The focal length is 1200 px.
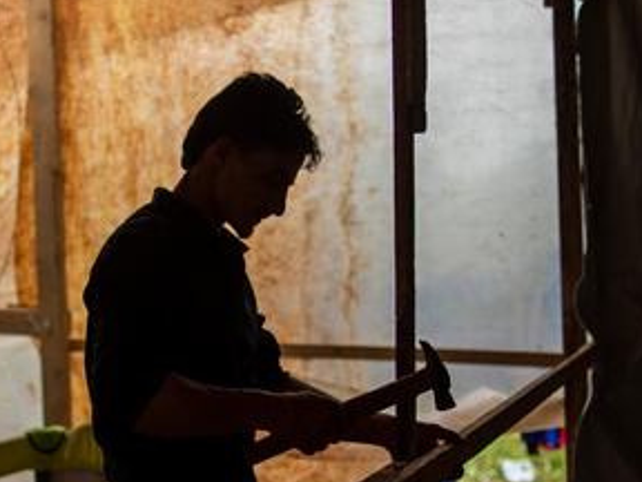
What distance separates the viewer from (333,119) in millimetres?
5127

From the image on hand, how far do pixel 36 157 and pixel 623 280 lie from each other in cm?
273

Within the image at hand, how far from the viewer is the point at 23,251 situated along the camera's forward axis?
564 cm

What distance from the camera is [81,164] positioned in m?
5.50

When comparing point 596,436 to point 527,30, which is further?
point 527,30

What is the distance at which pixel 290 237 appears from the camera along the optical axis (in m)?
5.21

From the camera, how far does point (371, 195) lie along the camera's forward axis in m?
5.09

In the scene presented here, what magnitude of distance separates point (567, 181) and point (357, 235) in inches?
42.1

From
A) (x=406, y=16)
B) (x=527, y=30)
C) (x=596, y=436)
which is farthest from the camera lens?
(x=527, y=30)

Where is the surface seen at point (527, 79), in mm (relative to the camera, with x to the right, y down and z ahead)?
(785, -622, 4852)

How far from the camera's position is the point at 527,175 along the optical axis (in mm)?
4856

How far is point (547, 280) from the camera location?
4848 millimetres

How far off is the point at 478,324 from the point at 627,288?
95 centimetres

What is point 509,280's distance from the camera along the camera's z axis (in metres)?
4.89

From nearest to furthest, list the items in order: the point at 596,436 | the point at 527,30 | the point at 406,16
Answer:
the point at 406,16 < the point at 596,436 < the point at 527,30

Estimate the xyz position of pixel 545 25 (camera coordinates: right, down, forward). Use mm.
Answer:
(848, -825, 4847)

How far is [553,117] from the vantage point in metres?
4.78

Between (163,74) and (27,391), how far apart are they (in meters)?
1.67

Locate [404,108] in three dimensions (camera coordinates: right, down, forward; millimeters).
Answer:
(165, -268, 2507)

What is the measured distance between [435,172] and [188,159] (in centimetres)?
257

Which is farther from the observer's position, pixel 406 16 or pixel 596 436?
pixel 596 436

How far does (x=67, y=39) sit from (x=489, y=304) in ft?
7.42
